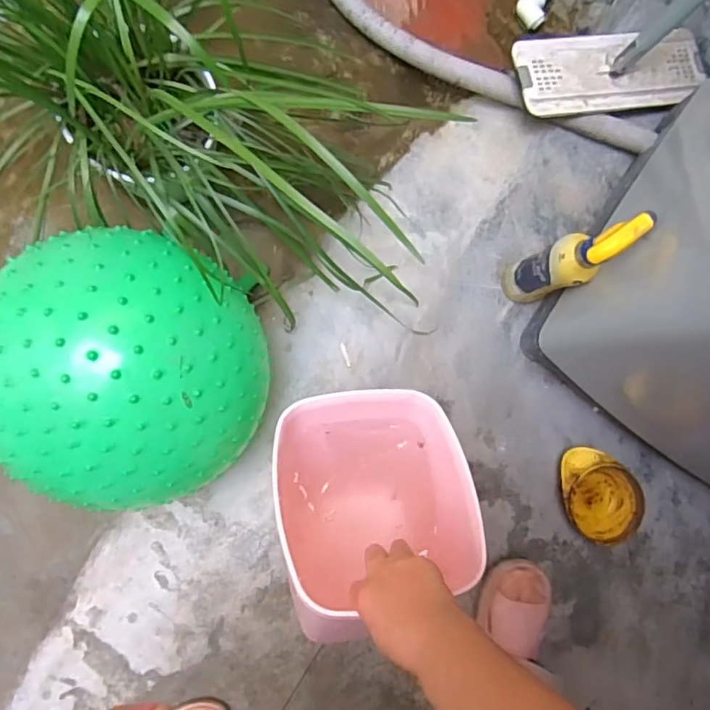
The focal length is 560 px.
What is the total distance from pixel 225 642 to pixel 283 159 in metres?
0.65

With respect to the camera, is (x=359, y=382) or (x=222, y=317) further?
(x=359, y=382)

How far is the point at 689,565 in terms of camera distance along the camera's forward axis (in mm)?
884

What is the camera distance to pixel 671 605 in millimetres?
876

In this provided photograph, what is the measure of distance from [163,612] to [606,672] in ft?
2.24

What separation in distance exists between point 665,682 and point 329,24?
1.19 m

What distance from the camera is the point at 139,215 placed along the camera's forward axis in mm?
697

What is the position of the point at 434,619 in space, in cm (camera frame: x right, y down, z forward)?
(6.2, 20.6, 43.2)

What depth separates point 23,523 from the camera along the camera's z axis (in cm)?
79.9

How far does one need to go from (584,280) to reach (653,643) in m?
0.63

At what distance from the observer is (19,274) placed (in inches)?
21.85

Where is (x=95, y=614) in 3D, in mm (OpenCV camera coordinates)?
(-357, 360, 801)

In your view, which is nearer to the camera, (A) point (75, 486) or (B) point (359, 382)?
(A) point (75, 486)

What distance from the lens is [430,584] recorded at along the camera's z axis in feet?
1.53

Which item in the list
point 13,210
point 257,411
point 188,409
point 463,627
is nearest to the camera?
point 463,627

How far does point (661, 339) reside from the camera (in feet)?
2.66

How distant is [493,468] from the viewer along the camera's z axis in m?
0.85

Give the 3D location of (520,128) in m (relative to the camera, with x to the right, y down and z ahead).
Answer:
(0.264, -0.359, 0.884)

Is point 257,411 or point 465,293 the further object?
point 465,293

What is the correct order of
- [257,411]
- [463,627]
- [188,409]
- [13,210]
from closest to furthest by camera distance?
[463,627]
[188,409]
[257,411]
[13,210]

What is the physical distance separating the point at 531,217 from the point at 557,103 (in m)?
0.17

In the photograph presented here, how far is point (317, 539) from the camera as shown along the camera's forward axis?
0.74 m

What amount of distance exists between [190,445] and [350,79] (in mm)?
640
